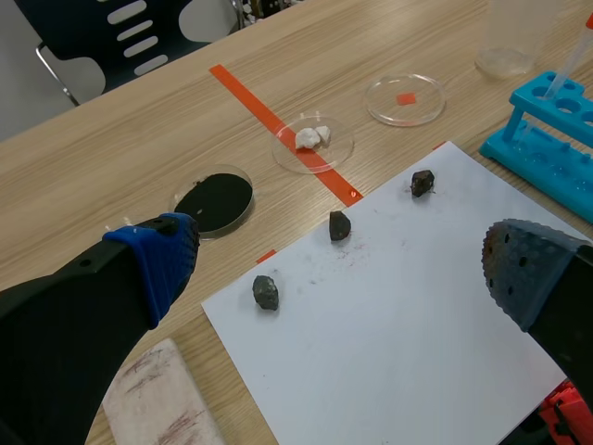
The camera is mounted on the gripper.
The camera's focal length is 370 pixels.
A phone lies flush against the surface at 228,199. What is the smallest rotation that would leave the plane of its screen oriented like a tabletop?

approximately 3°

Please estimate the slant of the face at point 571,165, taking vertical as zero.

approximately 88°

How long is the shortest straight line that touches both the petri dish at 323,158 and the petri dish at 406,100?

approximately 3.7cm

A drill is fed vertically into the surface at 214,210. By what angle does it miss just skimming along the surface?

approximately 87°

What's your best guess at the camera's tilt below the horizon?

approximately 54°

